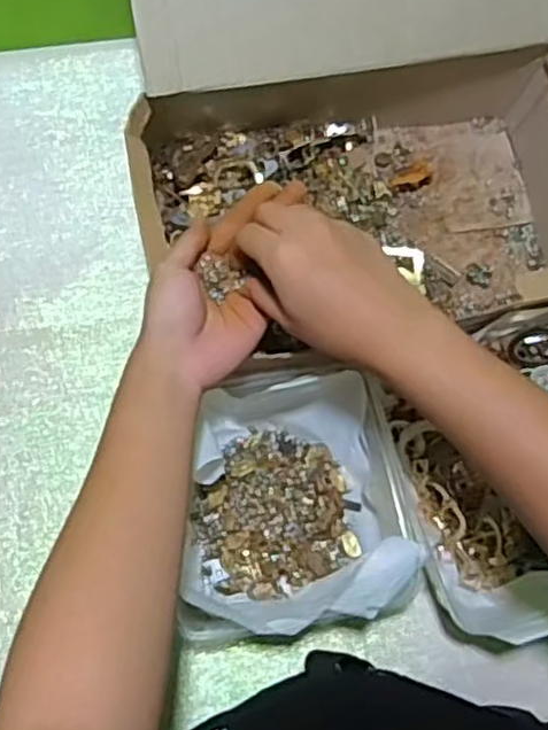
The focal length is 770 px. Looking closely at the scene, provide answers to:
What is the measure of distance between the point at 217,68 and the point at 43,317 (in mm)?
236

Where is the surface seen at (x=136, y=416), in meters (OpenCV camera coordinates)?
(-0.078, 0.028, 0.428)

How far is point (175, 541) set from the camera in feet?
1.333

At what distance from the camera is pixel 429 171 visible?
663 millimetres

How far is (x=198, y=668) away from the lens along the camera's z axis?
1.759 ft

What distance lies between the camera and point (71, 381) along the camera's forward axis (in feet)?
1.947

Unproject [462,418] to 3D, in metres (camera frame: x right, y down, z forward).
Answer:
(0.093, 0.026, 0.401)

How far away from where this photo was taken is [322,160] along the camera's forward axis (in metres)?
0.626

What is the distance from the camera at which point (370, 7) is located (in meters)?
0.576

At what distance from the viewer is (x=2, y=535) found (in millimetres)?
552

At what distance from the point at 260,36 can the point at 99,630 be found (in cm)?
42.7

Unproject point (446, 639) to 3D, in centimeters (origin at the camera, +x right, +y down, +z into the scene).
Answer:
(11.7, 19.0, 56.0)

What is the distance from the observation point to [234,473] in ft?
1.845

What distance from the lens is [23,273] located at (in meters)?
0.617

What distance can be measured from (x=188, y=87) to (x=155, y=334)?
0.209 metres
